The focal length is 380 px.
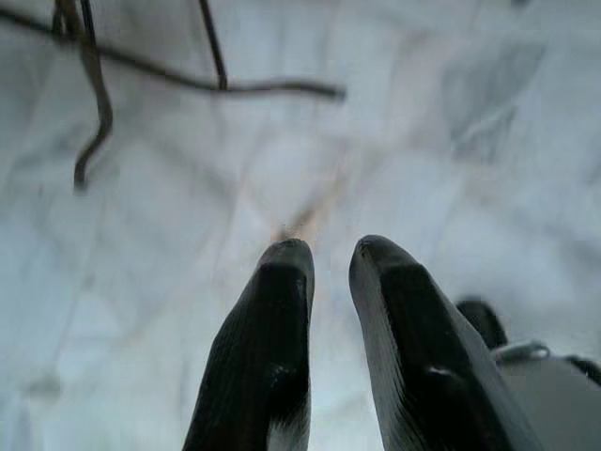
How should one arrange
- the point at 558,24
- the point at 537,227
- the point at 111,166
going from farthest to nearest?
the point at 111,166, the point at 558,24, the point at 537,227

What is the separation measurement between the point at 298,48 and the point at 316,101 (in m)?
0.142

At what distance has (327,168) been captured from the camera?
76.4 cm

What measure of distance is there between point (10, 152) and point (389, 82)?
986 mm

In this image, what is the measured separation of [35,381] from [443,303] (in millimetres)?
1067

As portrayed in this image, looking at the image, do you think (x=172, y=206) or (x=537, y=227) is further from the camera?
(x=172, y=206)

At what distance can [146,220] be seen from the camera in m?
0.853

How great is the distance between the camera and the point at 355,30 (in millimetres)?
828

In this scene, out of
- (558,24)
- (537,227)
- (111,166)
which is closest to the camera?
(537,227)

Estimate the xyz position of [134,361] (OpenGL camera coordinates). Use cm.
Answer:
(-36.0, -28.8, -80.1)

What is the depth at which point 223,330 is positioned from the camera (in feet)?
0.217

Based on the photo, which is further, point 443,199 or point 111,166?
point 111,166

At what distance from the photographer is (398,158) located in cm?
73.0

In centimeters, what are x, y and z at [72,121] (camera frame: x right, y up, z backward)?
(-59.1, 26.4, -96.1)

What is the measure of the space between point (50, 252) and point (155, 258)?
293 millimetres

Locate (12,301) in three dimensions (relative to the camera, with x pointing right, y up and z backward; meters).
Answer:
(-0.703, -0.183, -0.908)

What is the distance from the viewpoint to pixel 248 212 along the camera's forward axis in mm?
790

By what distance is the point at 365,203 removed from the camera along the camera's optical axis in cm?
72.2

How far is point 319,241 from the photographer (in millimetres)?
731

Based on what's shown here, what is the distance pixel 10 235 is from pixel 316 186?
0.792 m

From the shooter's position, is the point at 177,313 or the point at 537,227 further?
the point at 177,313

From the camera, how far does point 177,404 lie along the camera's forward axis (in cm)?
75.8

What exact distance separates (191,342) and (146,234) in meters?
0.261
